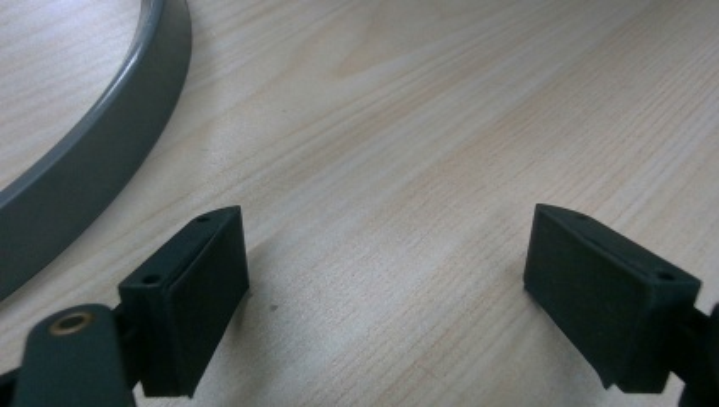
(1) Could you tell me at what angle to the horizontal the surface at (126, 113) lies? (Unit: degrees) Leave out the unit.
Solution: 87
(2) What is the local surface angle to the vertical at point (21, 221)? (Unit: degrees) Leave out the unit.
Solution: 7
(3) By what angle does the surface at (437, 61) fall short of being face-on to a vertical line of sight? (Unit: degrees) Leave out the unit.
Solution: 0
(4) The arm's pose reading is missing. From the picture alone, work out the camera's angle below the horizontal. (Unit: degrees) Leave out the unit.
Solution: 61
